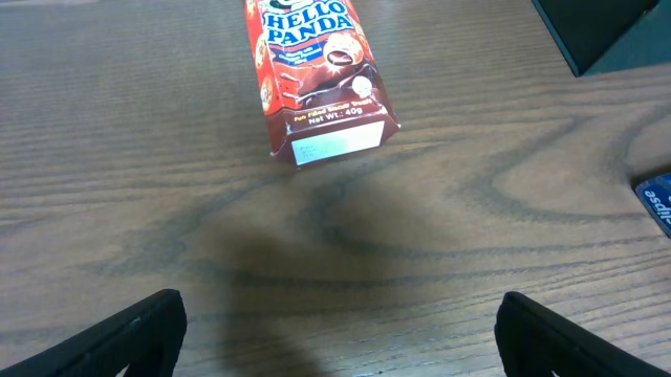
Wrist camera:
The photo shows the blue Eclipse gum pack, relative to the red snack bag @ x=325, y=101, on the right.
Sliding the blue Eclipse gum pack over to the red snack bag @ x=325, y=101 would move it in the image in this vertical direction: up.
